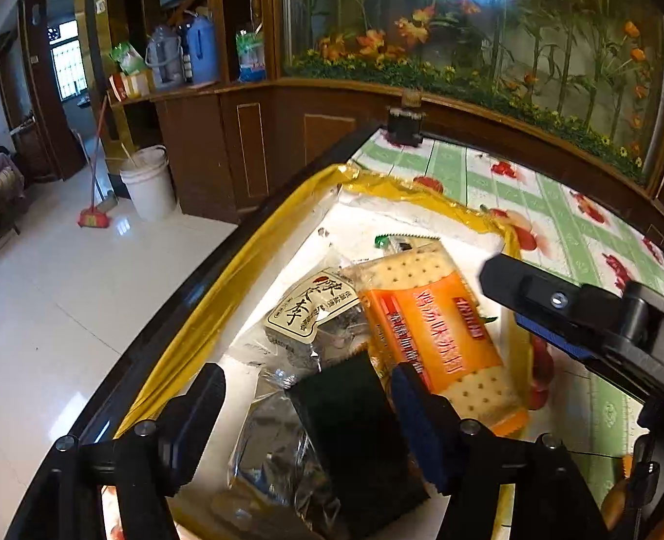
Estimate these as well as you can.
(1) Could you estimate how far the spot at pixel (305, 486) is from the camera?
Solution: around 4.3 inches
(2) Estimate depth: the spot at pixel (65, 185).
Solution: around 83.8 inches
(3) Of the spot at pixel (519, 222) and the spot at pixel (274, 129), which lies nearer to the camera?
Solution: the spot at pixel (519, 222)
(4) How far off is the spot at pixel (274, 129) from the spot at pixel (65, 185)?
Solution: around 104.5 inches
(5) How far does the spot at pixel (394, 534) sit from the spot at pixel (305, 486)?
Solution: around 2.3 inches
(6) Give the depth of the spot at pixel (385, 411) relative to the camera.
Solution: around 4.6 inches
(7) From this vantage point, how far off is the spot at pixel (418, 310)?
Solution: around 6.0 inches
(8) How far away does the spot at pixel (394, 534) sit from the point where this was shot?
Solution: around 4.2 inches
